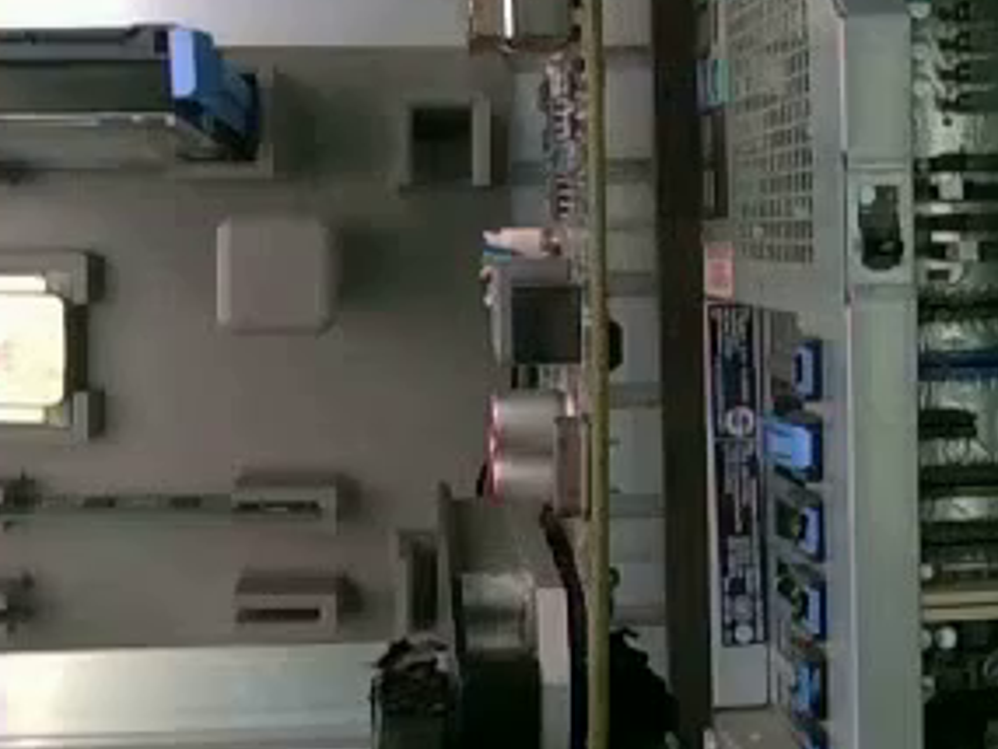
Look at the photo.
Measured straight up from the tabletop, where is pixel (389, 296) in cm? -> 0.0 cm.
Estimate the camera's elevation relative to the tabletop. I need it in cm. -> 36.2 cm.
